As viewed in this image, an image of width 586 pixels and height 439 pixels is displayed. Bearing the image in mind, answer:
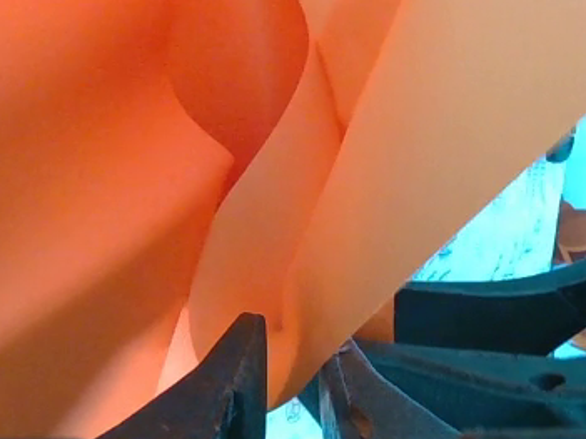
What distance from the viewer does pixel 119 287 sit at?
17.2 cm

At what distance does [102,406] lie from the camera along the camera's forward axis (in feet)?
0.584

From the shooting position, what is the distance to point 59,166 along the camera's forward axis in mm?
158

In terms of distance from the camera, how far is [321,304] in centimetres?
13.3

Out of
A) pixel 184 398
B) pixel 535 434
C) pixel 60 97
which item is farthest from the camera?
pixel 60 97

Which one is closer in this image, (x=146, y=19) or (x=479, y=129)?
(x=479, y=129)

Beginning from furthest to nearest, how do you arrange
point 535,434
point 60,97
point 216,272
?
point 216,272 → point 60,97 → point 535,434

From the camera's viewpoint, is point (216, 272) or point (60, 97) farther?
point (216, 272)

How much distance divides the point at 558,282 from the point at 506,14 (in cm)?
15.8

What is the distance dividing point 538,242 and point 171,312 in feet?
1.395

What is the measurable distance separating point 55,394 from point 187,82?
9.0 cm

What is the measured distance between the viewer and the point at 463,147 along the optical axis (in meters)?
0.100

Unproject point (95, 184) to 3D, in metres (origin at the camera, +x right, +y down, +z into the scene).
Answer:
(-0.051, -0.009, 0.168)

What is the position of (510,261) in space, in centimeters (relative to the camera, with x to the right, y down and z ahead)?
(16.0, 3.1, 48.2)

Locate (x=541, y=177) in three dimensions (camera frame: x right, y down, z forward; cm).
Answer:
(19.5, -3.2, 51.5)

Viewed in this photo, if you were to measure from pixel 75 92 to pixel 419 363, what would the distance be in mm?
114

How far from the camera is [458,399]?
0.173m

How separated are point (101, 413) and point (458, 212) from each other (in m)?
0.123

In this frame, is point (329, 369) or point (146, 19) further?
point (146, 19)

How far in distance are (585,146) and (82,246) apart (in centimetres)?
57.6

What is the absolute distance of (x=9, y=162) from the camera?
146 mm

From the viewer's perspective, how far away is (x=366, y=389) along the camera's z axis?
3.83 inches

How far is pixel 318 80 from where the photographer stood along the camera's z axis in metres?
0.151
